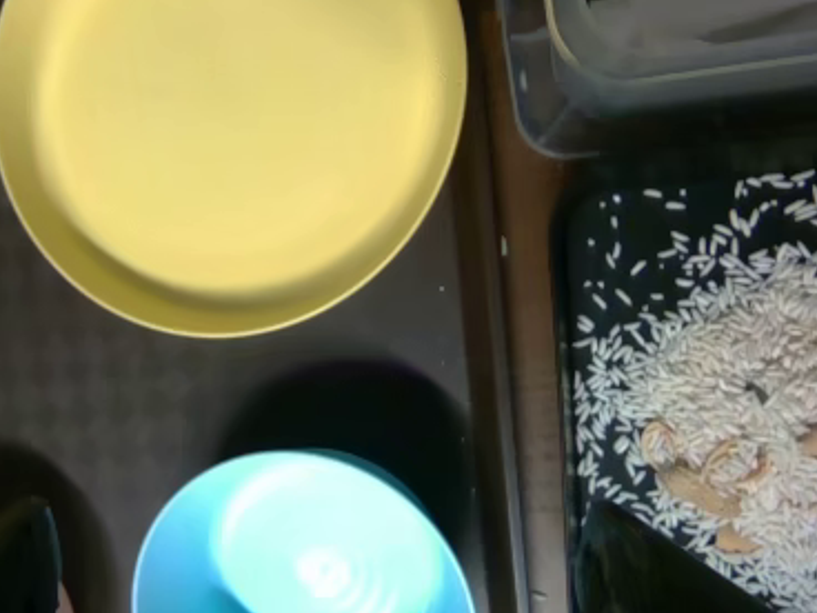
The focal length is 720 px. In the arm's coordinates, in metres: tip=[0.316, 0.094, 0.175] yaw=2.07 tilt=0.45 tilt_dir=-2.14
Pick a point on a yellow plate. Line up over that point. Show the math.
Yellow plate: pixel (229, 63)
Where the gripper would land: (422, 377)
Offset right in the image: about -0.075 m
Offset up in the image: about 0.121 m
Image right, in the arm's axes = (cos(yaw), sin(yaw)) = (cos(2.07), sin(2.07)) = (-0.479, 0.878)
Image up, in the arm's axes = (-sin(yaw), cos(yaw)) = (-0.878, -0.479)
Move = offset right * image right + offset up * image up = -0.075 * (-0.479, 0.878) + 0.121 * (-0.878, -0.479) = (-0.070, -0.124) m
Target = tip + move = (0.316, 0.094) + (-0.070, -0.124) = (0.246, -0.030) m
Distance to move = sqrt((-0.070)^2 + (-0.124)^2) = 0.142 m
Lined up to begin with (within 0.02 m)? 0.142 >= 0.02, so no
